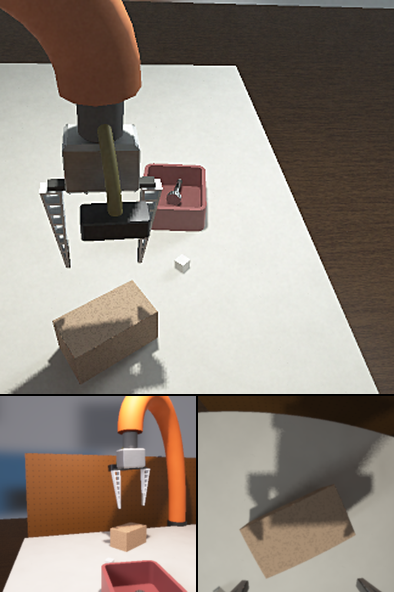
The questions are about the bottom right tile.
Please report the distance between the lens and the box at (298, 531). Use a full sentence.
From the lens, the box at (298, 531) is about 19.0 centimetres away.
is the point at (381, 518) closer than 60 centimetres to the camera
yes
At what distance from the camera does the point at (276, 399) appear? Use a full sentence.
The image puts the point at (276, 399) at a depth of 53.5 centimetres.
is the point at (283, 523) closer than 42 centimetres to the camera
yes
Next: the point at (226, 413) or the point at (318, 526), which is closer to the camera? Use a full sentence.
Out of the point at (226, 413) and the point at (318, 526), closest to the camera is the point at (318, 526).
How far do you reckon the point at (318, 526) is from the box at (298, 531)? Use a full sentence.
A string stretched from the point at (318, 526) to the box at (298, 531) would measure 2.3 centimetres.
